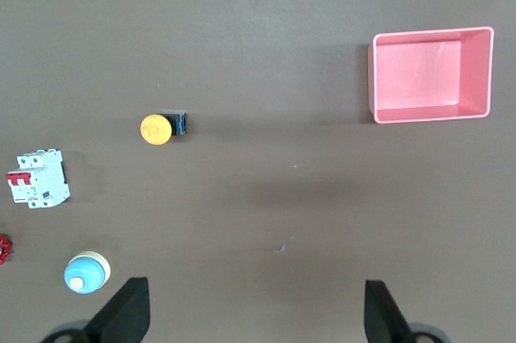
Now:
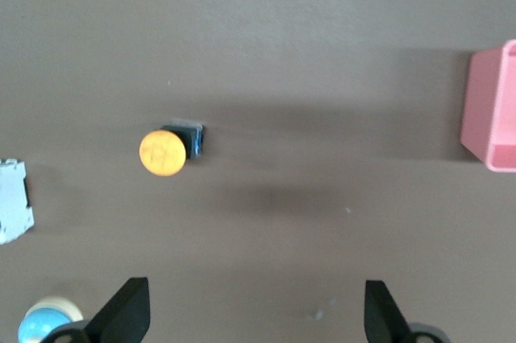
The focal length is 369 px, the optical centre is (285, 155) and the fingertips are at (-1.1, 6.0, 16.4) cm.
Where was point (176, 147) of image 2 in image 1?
[164, 125]
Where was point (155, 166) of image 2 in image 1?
[151, 138]
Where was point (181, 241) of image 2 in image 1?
[176, 199]
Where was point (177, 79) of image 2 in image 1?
[164, 81]
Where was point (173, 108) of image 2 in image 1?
[162, 102]
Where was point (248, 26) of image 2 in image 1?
[210, 40]
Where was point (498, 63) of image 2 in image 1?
[372, 52]
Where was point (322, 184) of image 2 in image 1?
[273, 149]
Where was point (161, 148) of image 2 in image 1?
[155, 126]
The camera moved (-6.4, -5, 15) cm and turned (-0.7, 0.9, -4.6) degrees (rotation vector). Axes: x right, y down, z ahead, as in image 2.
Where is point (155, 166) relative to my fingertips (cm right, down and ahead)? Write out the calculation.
Same point in image 1: (151, 138)
Lens distortion: small
Corrected for the turn = (151, 138) rotated by (0.7, -0.9, 4.6) degrees = (146, 122)
Shift in y = 122 − 166 = -44 px
Pixels from centre = 122 − 155 = -33 px
Depth = (focal length × move down − pixels from centre × move ahead) / shift = (369 × (-5) − (-33) × 15) / (-44) = (-1845 − (-495)) / (-44) = -1350 / (-44) = 30.7 cm
Right of the camera = (x − centre x) × depth / focal length = (155 − 285) × 30.7 / 369 = -10.8 cm
Down from the camera = (y − centre y) × depth / focal length = (166 − 155) × 30.7 / 369 = 0.9 cm
Offset = (right, down, depth) − fingertips = (-10.8, 0.9, 30.7) − (-1.1, 6.0, 16.4) = (-9.7, -5.1, 14.3) cm
Is that point where the fingertips would close? no
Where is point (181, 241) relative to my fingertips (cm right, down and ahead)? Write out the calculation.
Same point in image 1: (176, 199)
Lens distortion: small
Corrected for the turn = (176, 199) rotated by (0.7, -0.9, 4.6) degrees = (167, 185)
Shift in y = 185 − 241 = -56 px
Pixels from centre = 185 − 155 = 30 px
Depth = (focal length × move down − pixels from centre × move ahead) / shift = (369 × (-5) − 30 × 15) / (-56) = (-1845 − 450) / (-56) = -2295 / (-56) = 41.0 cm
Right of the camera = (x − centre x) × depth / focal length = (181 − 285) × 41.0 / 369 = -11.6 cm
Down from the camera = (y − centre y) × depth / focal length = (241 − 155) × 41.0 / 369 = 9.6 cm
Offset = (right, down, depth) − fingertips = (-11.6, 9.6, 41.0) − (-1.1, 6.0, 16.4) = (-10.5, 3.6, 24.6) cm
Is that point where the fingertips would close? no
